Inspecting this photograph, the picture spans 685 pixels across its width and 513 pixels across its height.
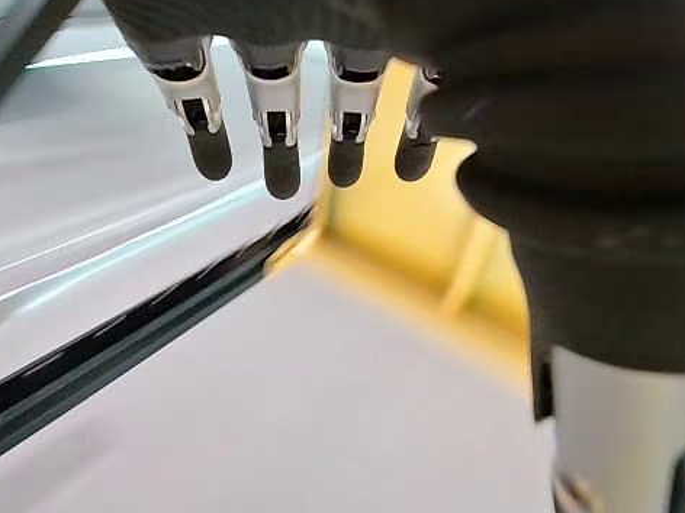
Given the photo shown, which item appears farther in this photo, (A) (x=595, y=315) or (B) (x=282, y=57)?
(B) (x=282, y=57)

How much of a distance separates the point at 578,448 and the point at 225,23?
10.5 centimetres

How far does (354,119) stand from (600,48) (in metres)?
0.119

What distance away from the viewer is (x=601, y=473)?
8.9 centimetres

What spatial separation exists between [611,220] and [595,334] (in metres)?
0.021

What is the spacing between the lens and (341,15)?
73 mm

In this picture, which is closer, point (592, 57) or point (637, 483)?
point (592, 57)

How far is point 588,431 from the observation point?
0.085 meters

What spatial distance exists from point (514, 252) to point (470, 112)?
24mm

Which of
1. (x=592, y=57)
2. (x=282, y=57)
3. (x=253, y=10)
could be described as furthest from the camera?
(x=282, y=57)

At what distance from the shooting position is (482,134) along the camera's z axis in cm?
6.5

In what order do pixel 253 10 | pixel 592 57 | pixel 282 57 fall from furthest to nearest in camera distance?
pixel 282 57
pixel 253 10
pixel 592 57

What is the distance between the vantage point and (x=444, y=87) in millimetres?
69

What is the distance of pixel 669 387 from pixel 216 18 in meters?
0.094

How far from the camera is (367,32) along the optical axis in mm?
77

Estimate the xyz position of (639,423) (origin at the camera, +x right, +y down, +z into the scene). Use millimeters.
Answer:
(49, 28, 76)

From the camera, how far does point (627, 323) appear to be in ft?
0.215

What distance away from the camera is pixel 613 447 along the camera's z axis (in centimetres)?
8.3

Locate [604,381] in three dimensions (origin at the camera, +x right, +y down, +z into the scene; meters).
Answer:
(0.043, 0.020, 0.074)

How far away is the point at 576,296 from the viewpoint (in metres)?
0.067

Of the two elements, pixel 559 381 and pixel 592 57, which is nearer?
pixel 592 57

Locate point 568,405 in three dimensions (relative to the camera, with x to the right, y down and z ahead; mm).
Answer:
(43, 28, 85)
